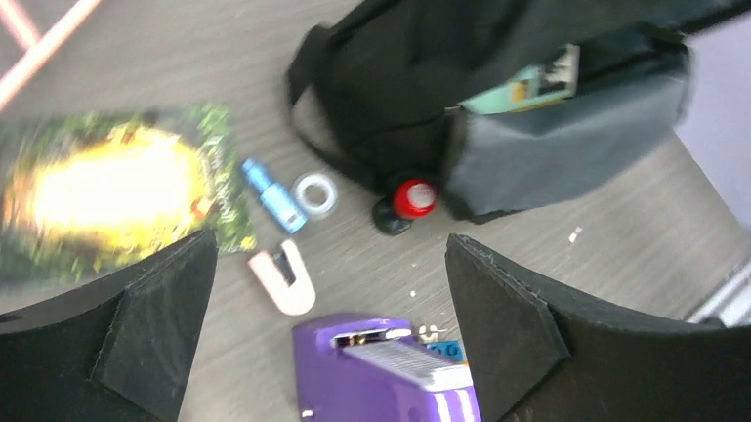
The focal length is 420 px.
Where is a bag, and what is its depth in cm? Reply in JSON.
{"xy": [473, 16], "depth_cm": 26.9}
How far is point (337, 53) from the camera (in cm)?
40.0
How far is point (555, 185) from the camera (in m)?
0.386
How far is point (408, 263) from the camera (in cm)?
44.1
